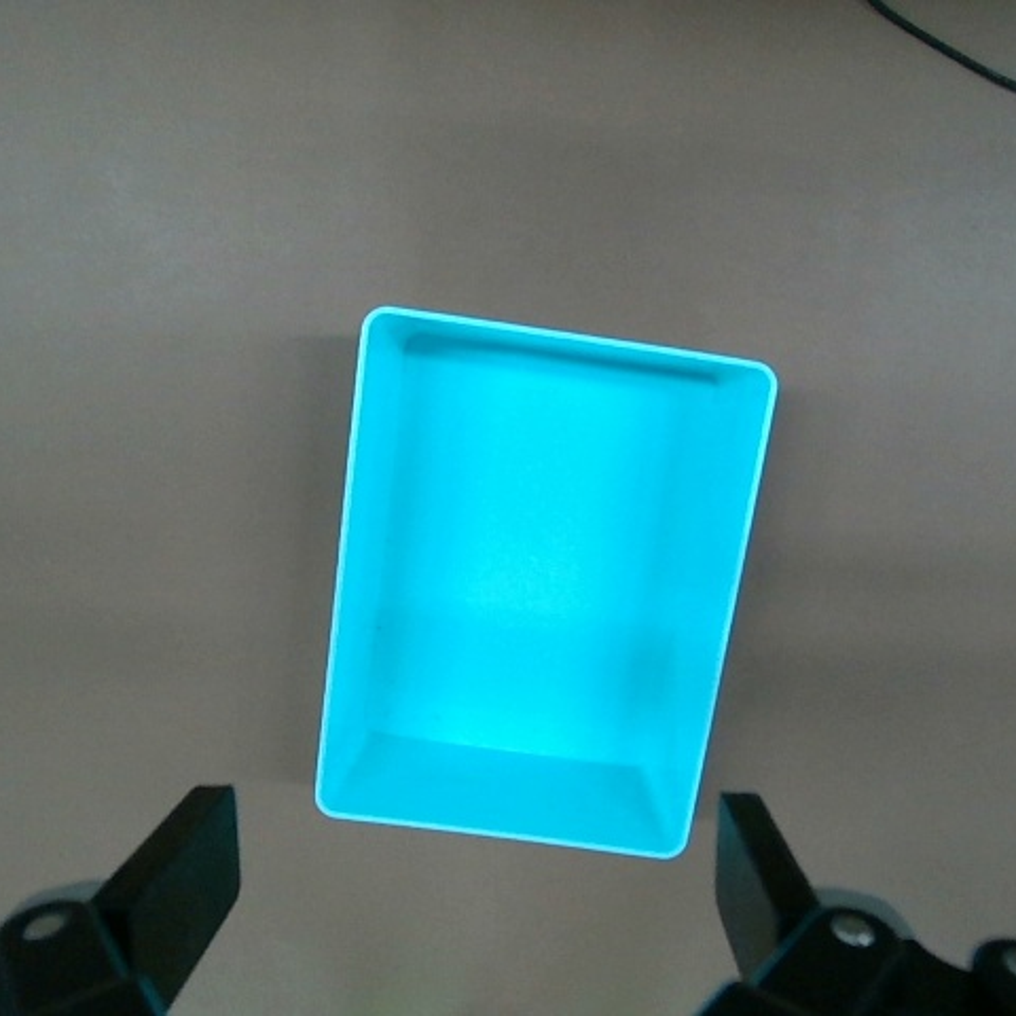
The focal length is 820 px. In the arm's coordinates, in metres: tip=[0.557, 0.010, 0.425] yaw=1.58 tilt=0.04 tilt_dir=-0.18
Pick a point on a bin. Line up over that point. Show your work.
Bin: at (555, 790)
Going straight down, the gripper lands at: (522, 502)
Offset right in the image: about 0.020 m
Offset up in the image: about -0.195 m
Image right, in the arm's axes = (cos(yaw), sin(yaw)) = (cos(1.58), sin(1.58)) = (-0.009, 1.000)
Image up, in the arm's axes = (-sin(yaw), cos(yaw)) = (-1.000, -0.009)
Move = offset right * image right + offset up * image up = 0.020 * (-0.009, 1.000) + (-0.195) * (-1.000, -0.009) = (0.195, 0.022) m
Goal = tip + move = (0.557, 0.010) + (0.195, 0.022) = (0.752, 0.032) m
Distance to move = sqrt(0.195^2 + 0.022^2) = 0.196 m
Already lined up (within 0.02 m)? 0.196 >= 0.02, so no
